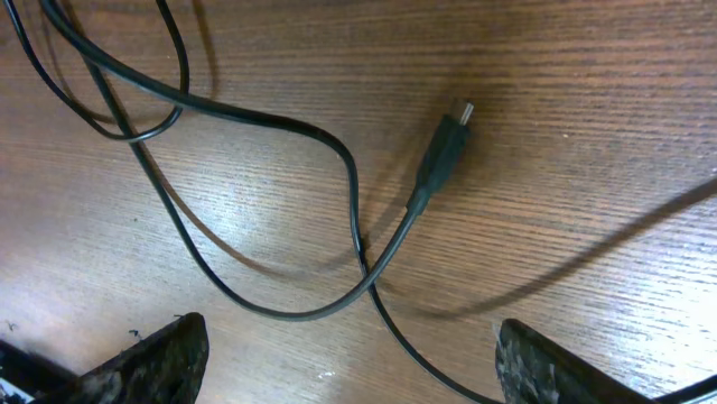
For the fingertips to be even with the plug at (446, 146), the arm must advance 4.4 cm.
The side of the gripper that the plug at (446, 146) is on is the right.
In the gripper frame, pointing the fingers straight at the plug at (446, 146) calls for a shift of 3.0 cm right and 3.8 cm up.
